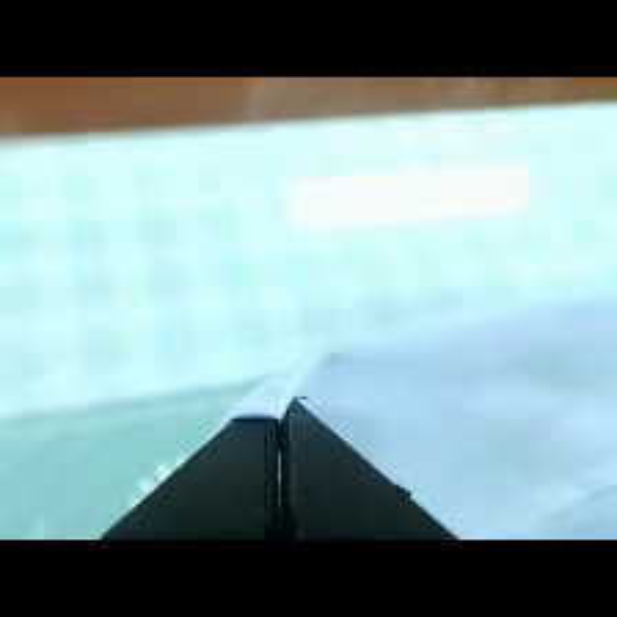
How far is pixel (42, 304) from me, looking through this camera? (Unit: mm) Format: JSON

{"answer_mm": 676}

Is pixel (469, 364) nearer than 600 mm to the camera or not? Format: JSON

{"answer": false}

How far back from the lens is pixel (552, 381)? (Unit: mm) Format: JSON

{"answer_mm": 725}

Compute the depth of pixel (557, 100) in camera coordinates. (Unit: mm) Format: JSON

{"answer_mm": 974}

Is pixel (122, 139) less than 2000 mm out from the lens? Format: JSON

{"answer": true}

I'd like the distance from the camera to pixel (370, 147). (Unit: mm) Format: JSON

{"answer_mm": 866}

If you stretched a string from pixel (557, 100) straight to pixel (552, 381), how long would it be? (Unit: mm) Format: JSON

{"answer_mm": 476}

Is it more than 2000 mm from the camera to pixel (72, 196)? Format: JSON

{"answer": false}

